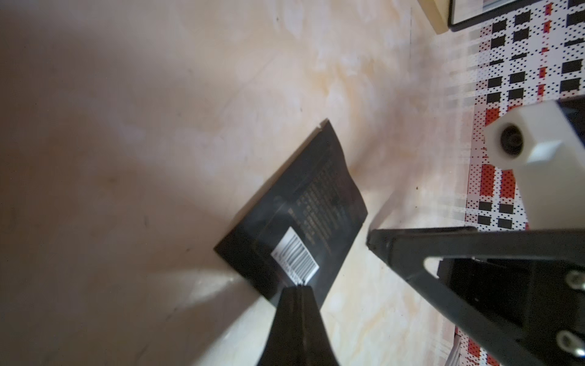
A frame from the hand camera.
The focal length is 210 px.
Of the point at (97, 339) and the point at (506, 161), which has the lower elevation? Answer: the point at (97, 339)
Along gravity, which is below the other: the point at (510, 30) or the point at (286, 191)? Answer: the point at (286, 191)
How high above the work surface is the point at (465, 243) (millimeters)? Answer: 64 mm
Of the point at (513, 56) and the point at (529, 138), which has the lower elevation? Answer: the point at (513, 56)
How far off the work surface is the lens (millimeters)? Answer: 79 mm
